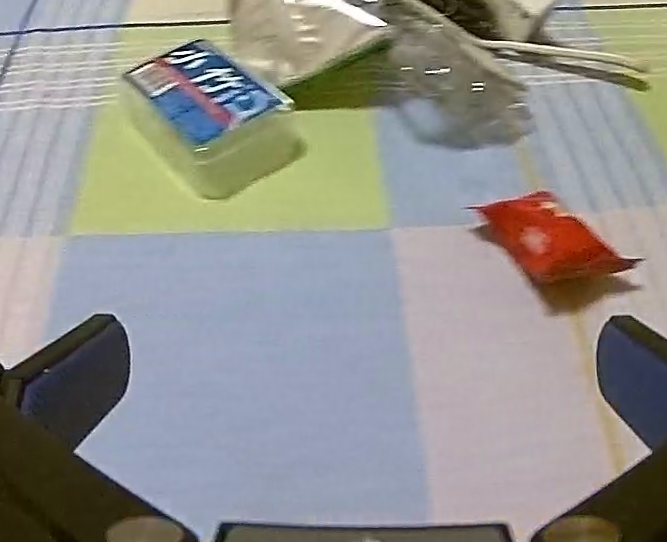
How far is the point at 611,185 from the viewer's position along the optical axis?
34.2 centimetres

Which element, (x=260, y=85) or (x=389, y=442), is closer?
(x=389, y=442)

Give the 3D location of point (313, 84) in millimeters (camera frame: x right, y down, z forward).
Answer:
(-11, -100, 393)

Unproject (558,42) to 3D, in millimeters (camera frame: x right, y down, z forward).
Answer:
(134, -134, 415)

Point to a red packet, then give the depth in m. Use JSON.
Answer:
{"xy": [552, 234], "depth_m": 0.290}

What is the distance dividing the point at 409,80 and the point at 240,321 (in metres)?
0.139

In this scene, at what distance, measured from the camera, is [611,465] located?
255 millimetres

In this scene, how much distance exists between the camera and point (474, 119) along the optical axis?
0.348m

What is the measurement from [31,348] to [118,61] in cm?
19.5

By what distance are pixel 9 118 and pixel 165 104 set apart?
4.36 inches

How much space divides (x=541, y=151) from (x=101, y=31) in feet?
0.895

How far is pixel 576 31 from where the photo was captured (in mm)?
422

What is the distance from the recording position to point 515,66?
15.85 inches

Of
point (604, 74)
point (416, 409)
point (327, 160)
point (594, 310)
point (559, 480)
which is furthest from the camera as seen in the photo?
point (604, 74)

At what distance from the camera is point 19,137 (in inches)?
14.66

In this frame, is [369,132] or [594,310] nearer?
[594,310]

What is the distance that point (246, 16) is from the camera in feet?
1.264

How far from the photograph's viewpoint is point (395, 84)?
0.393m
